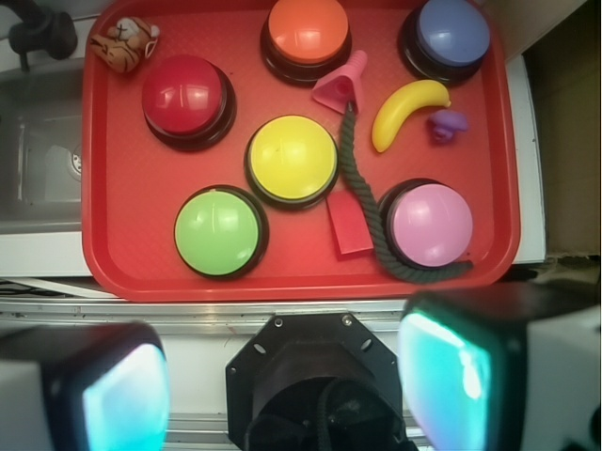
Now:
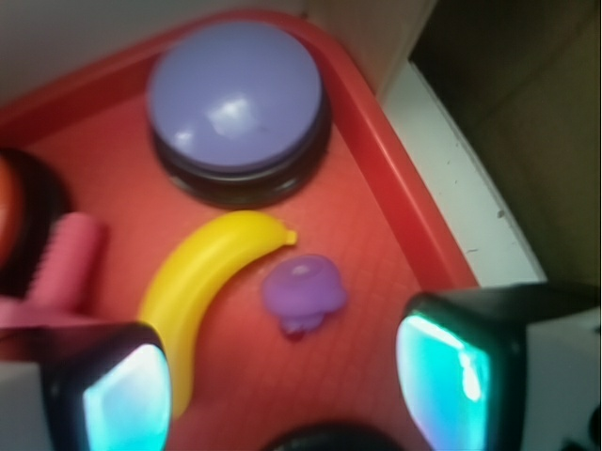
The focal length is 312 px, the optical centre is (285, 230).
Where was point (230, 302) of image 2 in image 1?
[408, 120]
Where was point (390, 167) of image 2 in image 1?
[498, 93]
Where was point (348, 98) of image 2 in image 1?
[492, 56]
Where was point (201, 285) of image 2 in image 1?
[412, 101]
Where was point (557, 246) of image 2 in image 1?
[552, 165]
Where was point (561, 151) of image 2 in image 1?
[571, 121]
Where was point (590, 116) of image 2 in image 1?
[588, 108]
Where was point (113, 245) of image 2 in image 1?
[364, 74]
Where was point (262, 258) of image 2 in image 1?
[427, 109]
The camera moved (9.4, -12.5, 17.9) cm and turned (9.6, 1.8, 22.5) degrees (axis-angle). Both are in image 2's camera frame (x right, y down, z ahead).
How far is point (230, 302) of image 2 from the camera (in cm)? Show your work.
Same point in image 1: (408, 120)
Lens distortion: small
With the camera's turn undone = (408, 120) rotated by (-9.6, -1.8, -22.5) degrees = (353, 142)
Parallax in y = 142 - 302 = -160 px
Pixels from centre = 142 - 230 = -88 px
Depth = (focal length × move down - pixels from centre × move ahead) / parallax = (312 × (-12.5) - (-88) × 17.9) / (-160) = (-3900 - (-1575.2)) / (-160) = -2324.8 / (-160) = 14.5 cm
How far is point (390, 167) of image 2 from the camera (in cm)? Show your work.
Same point in image 1: (498, 93)
Lens distortion: too large to triangulate
Estimated depth ≈ 13.7 cm
